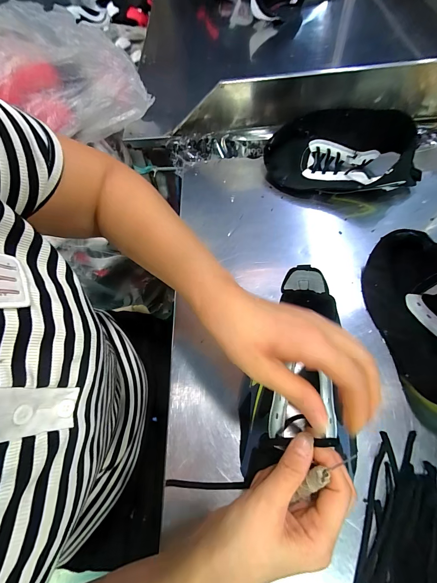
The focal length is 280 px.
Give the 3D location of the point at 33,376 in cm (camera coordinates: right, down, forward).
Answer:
(-12.0, 5.5, 18.3)

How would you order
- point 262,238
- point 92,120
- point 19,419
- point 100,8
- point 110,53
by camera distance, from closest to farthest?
point 19,419, point 262,238, point 92,120, point 110,53, point 100,8

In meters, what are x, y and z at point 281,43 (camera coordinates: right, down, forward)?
(0.197, -0.779, 0.880)

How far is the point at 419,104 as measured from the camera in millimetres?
554

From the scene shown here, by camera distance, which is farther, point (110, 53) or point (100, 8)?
point (100, 8)

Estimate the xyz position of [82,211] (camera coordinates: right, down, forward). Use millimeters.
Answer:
(-134, -79, 277)

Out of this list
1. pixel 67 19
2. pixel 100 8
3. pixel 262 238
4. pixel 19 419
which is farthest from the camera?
pixel 100 8

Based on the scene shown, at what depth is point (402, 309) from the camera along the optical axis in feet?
1.234

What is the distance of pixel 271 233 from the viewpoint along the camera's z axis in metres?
0.452

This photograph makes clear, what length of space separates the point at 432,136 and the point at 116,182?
2.013 ft

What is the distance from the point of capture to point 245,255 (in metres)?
0.443

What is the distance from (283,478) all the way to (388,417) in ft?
0.608

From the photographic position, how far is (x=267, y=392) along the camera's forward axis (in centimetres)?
29.0

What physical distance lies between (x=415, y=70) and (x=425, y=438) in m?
0.582

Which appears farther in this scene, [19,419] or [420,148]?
[420,148]

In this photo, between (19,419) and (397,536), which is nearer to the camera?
(19,419)

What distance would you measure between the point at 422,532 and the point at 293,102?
69.8 centimetres

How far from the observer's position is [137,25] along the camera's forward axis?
122.3cm

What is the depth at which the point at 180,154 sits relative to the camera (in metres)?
0.595

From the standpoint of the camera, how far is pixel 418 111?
1.861 ft

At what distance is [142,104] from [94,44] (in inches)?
8.02

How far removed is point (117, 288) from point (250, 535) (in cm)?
69.6

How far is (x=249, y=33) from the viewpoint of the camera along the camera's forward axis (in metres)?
0.908
